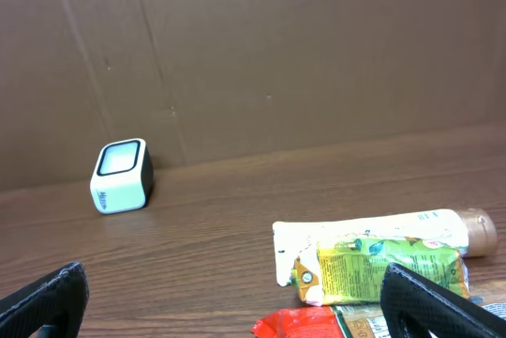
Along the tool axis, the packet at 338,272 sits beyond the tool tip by 13cm.
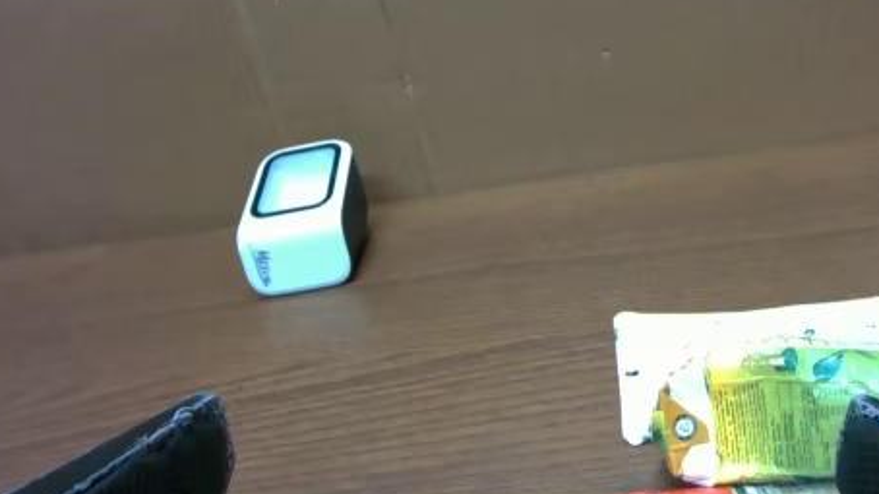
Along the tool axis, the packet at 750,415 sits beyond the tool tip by 13cm.
